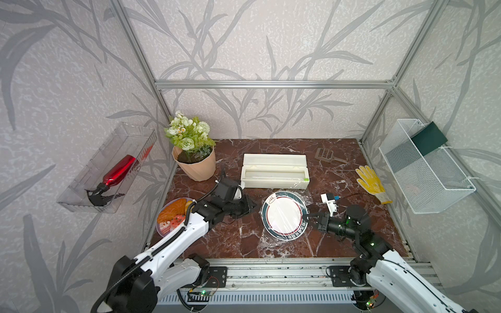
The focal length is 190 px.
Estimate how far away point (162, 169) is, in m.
1.080
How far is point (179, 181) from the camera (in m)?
1.044
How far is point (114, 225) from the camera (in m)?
0.737
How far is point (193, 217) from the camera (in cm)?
54.4
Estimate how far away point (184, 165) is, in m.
0.890
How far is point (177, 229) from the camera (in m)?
0.501
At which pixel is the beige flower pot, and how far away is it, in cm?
(204, 170), 93.2 cm
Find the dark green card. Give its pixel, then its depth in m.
(429, 138), 0.742 m
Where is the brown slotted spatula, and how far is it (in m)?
(326, 155), 1.122 m
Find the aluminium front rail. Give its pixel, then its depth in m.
(263, 274), 0.763 m
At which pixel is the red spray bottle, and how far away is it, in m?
(124, 167), 0.654 m
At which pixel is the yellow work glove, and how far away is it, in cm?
(371, 183), 102.4 cm
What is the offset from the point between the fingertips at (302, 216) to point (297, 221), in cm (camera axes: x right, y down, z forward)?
-1.7, 1.9, -0.4
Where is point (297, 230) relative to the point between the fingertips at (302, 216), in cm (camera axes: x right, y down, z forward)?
-2.1, 4.5, -2.6
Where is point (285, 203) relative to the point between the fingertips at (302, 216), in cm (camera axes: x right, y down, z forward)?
-6.2, -4.6, 1.7
